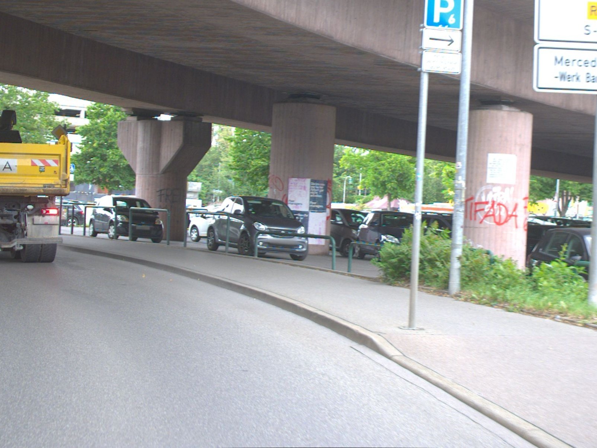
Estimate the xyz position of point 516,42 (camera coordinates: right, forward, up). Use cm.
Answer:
(584, 3418, 484)

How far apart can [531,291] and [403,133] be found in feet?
128

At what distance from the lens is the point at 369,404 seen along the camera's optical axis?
9541 millimetres

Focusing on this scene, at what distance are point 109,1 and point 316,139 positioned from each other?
13197 millimetres

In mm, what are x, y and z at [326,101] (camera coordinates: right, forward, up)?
(875, 39903, 3798)

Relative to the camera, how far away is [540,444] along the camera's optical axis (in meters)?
7.84

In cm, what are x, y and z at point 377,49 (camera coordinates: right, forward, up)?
(183, 2967, 403)

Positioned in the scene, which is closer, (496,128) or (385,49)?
(385,49)

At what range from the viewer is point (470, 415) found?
29.4 ft

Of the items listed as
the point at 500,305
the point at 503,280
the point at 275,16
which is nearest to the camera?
the point at 500,305

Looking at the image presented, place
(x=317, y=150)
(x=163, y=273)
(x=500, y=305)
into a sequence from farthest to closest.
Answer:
(x=317, y=150)
(x=163, y=273)
(x=500, y=305)

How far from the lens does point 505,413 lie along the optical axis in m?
8.84

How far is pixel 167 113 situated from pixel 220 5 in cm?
2465

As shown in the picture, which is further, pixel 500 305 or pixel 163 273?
pixel 163 273

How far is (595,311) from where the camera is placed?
15328 mm

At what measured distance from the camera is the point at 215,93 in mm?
48702

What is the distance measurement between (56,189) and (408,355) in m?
15.5

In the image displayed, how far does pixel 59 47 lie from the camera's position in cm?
4276

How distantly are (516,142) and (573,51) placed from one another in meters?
16.5

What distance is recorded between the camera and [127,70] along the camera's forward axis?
1780 inches

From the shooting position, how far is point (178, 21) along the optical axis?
2898 centimetres

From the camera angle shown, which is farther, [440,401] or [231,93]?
[231,93]

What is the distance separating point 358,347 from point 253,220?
63.9 feet
